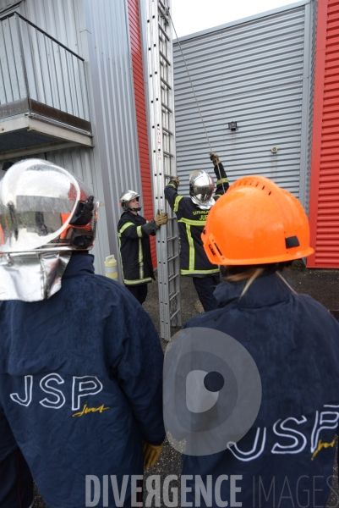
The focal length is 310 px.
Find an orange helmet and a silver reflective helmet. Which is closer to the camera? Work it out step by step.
Orange helmet: pixel (256, 225), depth: about 92.1 cm
Silver reflective helmet: pixel (201, 189), depth: about 222.2 cm
Depths: 92.1 < 222.2
Answer: orange helmet
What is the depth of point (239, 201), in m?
0.94
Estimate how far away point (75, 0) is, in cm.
278.1
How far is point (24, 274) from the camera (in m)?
0.91
